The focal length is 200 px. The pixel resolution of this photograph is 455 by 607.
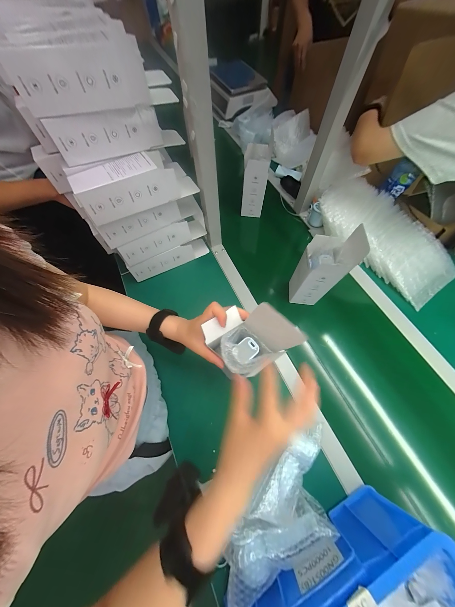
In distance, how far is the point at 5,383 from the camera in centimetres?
13.4

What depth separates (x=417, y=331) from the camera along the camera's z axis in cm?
52.9

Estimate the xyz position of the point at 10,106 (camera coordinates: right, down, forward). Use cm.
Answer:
(-46.9, -42.7, 42.3)

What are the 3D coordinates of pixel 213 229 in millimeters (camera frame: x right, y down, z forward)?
(-42, -227, 602)

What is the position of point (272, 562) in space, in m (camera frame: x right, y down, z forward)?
(0.072, 0.414, 0.312)

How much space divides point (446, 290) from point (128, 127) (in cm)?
91.1

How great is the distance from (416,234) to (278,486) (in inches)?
30.83

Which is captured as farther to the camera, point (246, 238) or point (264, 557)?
point (246, 238)

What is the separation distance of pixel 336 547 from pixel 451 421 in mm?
396

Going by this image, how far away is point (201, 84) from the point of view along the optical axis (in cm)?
29.1

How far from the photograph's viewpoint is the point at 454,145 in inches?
16.26

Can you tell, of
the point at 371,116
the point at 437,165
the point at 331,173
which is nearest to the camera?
the point at 437,165

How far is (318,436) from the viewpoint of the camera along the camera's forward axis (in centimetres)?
38.2

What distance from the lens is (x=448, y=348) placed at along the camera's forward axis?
0.51 metres

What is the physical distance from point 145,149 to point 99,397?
0.48 m

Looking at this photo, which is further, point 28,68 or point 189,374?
point 189,374

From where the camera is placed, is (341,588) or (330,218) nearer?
(341,588)

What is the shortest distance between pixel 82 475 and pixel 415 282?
2.622ft

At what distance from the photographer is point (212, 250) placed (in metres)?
0.65

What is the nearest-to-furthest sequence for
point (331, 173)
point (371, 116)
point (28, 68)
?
point (28, 68), point (371, 116), point (331, 173)

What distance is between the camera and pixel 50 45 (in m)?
0.28

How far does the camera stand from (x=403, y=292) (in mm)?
554

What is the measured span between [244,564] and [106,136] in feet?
2.54
